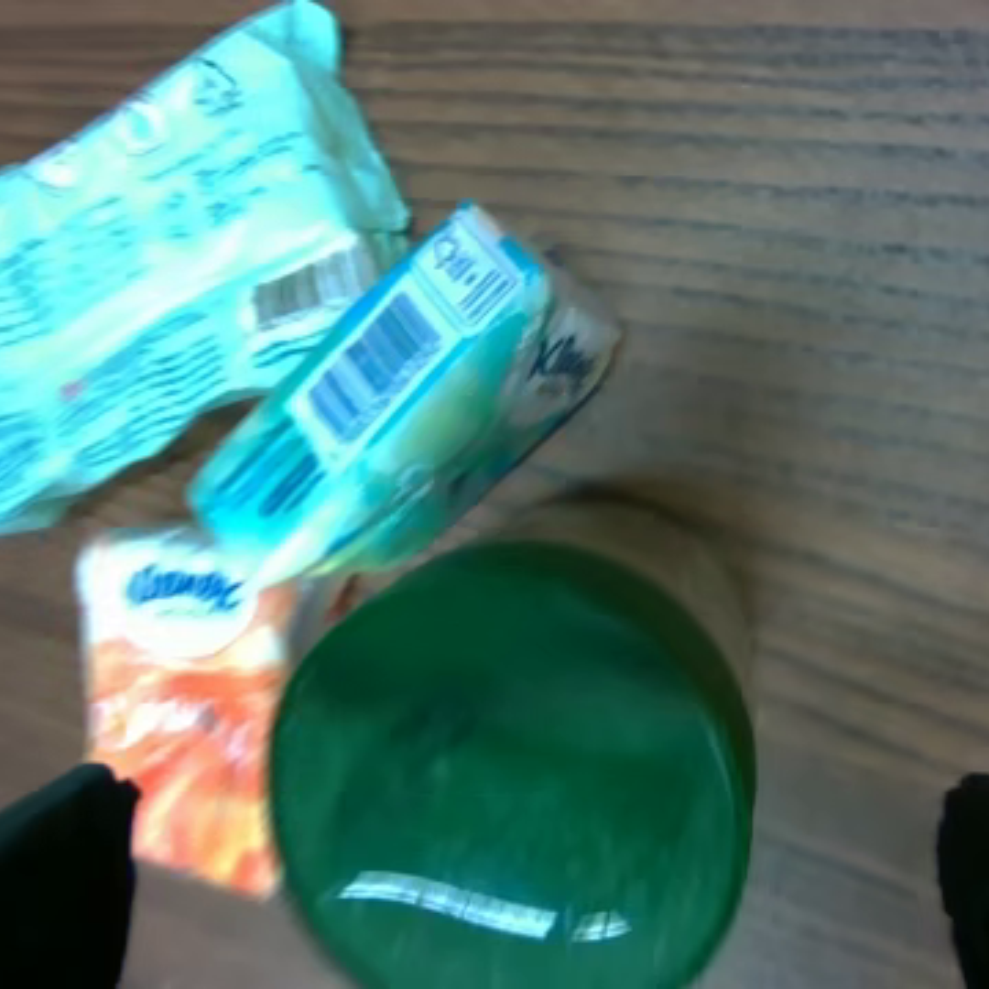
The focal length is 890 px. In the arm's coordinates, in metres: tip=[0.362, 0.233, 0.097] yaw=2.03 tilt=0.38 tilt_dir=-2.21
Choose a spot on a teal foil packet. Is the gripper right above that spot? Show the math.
Teal foil packet: pixel (111, 289)
Going straight down, the gripper lands at: (580, 760)
Error right in the picture ~ -0.109 m
Error up in the picture ~ 0.067 m
Picture right, in the arm's axes = (cos(yaw), sin(yaw)) = (cos(2.03), sin(2.03)) = (-0.443, 0.896)
Picture up, in the arm's axes = (-sin(yaw), cos(yaw)) = (-0.896, -0.443)
Move = error right * picture right + error up * picture up = -0.109 * (-0.443, 0.896) + 0.067 * (-0.896, -0.443) = (-0.012, -0.127) m
Goal = tip + move = (0.362, 0.233) + (-0.012, -0.127) = (0.350, 0.106) m
Distance to move = sqrt((-0.012)**2 + (-0.127)**2) = 0.128 m
Lined up (within 0.02 m)? 0.128 >= 0.02, so no
